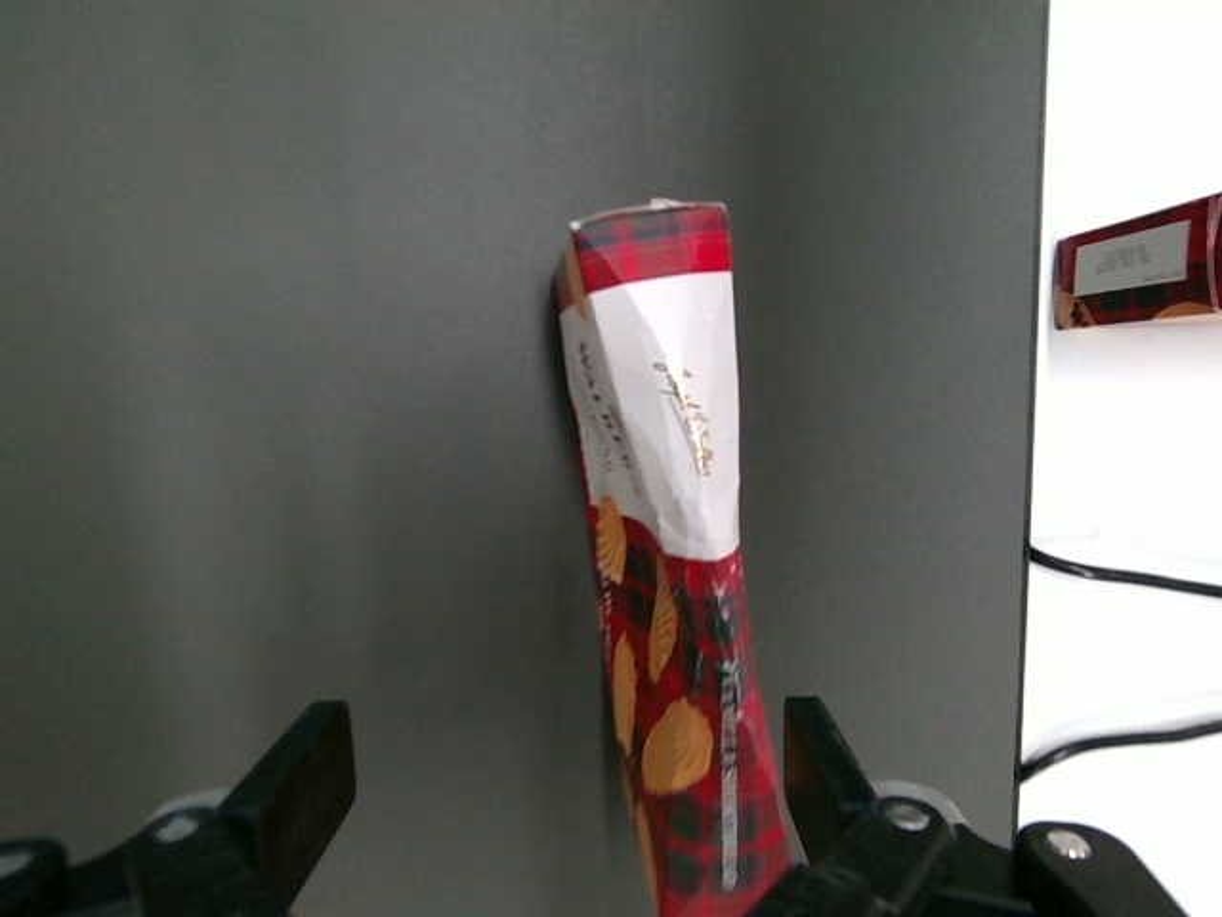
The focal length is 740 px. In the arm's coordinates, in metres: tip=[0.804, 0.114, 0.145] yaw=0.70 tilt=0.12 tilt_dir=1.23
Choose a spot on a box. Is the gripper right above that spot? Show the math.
Box: pixel (667, 631)
Where the gripper would land: (549, 562)
Error right in the image: about 0.034 m
Error up in the image: about -0.004 m
Image right, in the arm's axes = (cos(yaw), sin(yaw)) = (cos(0.70), sin(0.70)) = (0.765, 0.644)
Image up, in the arm's axes = (-sin(yaw), cos(yaw)) = (-0.644, 0.765)
Move = error right * image right + error up * image up = 0.034 * (0.765, 0.644) + (-0.004) * (-0.644, 0.765) = (0.029, 0.019) m
New position = tip + move = (0.804, 0.114) + (0.029, 0.019) = (0.833, 0.133) m
Distance to move = sqrt(0.029^2 + 0.019^2) = 0.035 m
Lined up (within 0.02 m)? 0.035 >= 0.02, so no
